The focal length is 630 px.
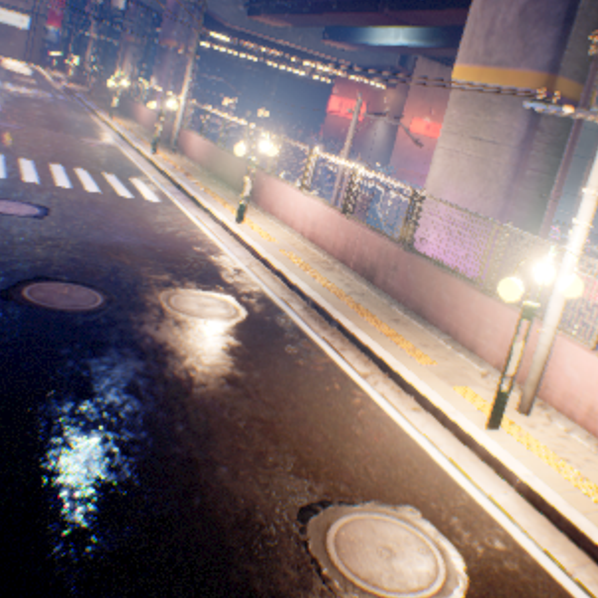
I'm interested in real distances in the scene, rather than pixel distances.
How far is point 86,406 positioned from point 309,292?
18.7 feet

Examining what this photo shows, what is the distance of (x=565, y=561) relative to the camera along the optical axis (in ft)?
20.0

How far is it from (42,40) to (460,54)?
7699 cm

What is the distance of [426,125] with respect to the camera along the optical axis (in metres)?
46.5

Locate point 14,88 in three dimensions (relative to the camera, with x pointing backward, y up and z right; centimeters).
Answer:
(-4055, 1351, -1764)

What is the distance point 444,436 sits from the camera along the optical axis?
26.2 ft

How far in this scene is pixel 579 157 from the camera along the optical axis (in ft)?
206

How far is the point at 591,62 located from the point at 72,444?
11117mm

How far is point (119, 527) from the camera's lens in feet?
17.5

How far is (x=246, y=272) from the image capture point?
13.0m

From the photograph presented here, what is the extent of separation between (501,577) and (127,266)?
8133 mm

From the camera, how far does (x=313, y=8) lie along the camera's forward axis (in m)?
30.4

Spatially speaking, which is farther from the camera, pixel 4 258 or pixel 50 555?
pixel 4 258

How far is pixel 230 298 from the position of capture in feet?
36.8

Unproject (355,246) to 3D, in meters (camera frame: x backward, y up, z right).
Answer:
(-14.16, 1.26, 1.32)

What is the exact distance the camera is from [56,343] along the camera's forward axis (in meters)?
8.10

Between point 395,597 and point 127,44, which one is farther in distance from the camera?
point 127,44

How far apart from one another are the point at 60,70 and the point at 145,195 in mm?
69443

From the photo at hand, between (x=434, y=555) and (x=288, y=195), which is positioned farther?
(x=288, y=195)

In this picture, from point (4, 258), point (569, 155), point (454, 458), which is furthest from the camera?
point (569, 155)

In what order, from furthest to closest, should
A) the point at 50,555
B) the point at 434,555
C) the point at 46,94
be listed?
the point at 46,94 → the point at 434,555 → the point at 50,555

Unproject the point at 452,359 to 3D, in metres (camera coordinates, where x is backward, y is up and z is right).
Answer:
(-10.16, -0.91, 2.50)

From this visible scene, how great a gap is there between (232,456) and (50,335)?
3.11 m
